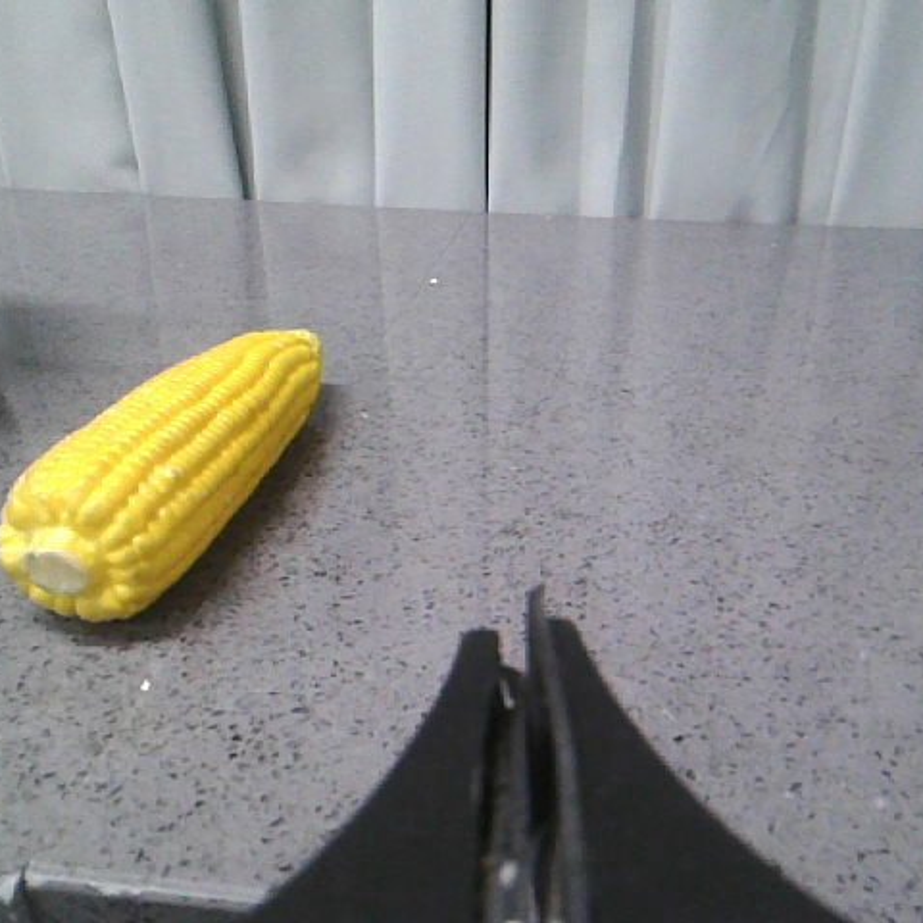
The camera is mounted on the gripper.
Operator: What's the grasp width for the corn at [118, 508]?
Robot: I'd say 0.048 meters.
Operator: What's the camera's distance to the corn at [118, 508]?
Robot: Around 0.247 meters.
